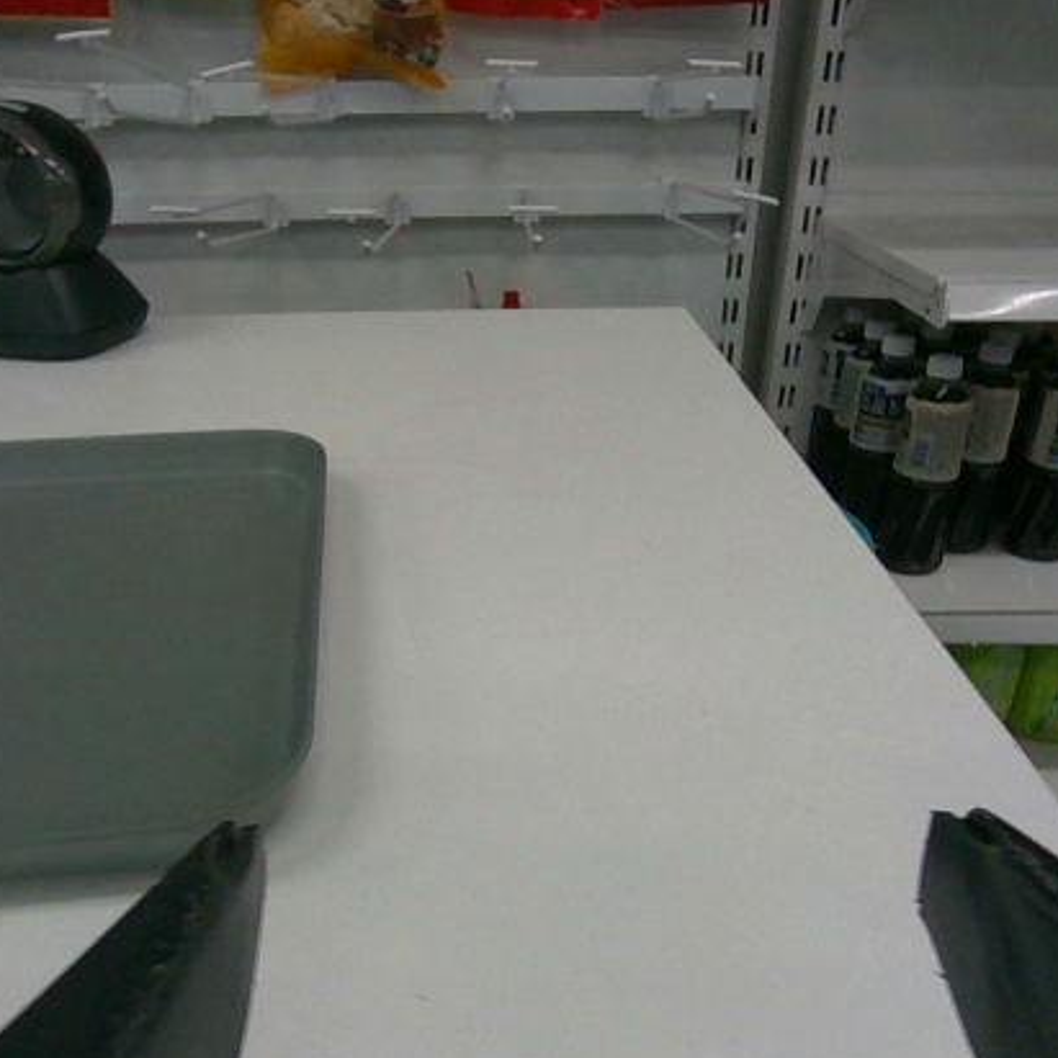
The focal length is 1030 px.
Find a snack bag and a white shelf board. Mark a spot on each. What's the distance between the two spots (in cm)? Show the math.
Snack bag: at (325, 29), depth: about 95.1 cm
White shelf board: at (982, 598), depth: about 96.8 cm
Gap across the image: about 81.2 cm
Depth gap = 96.8 - 95.1 = 1.7 cm
Total distance = sqrt(gap across the image^2 + depth gap^2) = sqrt(81.2^2 + 1.7^2) = 81.2 cm
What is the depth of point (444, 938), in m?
0.231
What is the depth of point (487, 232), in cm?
110.4
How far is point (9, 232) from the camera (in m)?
0.594
